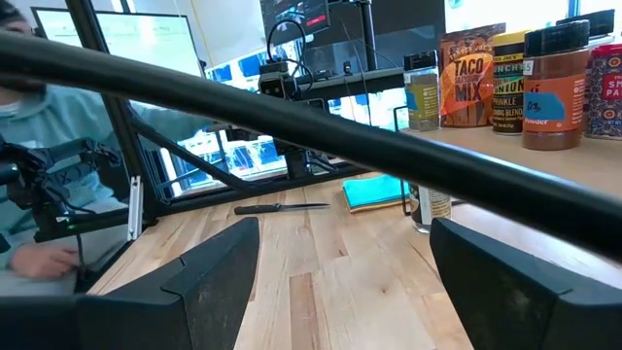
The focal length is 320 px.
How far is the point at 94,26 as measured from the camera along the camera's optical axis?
2.036ft

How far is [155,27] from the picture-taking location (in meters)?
2.602

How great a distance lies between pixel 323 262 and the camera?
441 mm

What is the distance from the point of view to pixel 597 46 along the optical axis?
0.275 metres

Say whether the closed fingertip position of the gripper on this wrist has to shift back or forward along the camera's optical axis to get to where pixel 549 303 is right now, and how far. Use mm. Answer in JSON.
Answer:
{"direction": "back", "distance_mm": 51}

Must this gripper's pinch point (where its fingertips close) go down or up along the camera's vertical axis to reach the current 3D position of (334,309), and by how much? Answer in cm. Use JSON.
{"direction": "down", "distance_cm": 13.1}

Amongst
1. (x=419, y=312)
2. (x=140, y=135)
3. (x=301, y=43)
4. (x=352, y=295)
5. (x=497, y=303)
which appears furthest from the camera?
(x=301, y=43)

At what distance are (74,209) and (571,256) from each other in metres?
1.019

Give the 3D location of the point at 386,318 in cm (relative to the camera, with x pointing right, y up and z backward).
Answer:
(7.3, -14.8, -32.5)

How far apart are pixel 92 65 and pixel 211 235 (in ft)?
1.869

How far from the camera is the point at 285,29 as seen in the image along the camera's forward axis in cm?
132.9

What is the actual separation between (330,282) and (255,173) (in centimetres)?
52.8

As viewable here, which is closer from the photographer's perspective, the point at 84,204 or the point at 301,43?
the point at 84,204

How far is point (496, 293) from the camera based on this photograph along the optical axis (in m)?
0.073

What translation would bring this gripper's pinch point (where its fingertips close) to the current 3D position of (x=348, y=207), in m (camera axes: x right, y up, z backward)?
(0.050, -0.041, -0.486)

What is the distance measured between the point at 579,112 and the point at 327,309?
0.313m

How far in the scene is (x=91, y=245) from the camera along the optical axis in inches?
28.40

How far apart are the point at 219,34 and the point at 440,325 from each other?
3.478 meters

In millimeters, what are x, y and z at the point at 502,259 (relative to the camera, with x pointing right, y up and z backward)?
(43, -19, -73)

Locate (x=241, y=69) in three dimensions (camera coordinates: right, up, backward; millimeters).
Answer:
(-792, 1131, -3337)

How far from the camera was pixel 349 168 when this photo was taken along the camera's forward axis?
77.7 centimetres

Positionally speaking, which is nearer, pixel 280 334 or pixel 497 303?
pixel 497 303

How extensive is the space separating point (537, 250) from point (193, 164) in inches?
26.63

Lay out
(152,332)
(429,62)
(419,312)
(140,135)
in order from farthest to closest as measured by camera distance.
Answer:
(140,135) → (429,62) → (419,312) → (152,332)

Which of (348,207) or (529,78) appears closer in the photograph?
(529,78)

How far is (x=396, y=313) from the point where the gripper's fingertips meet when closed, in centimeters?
26.3

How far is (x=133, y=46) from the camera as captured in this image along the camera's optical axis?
2.464 metres
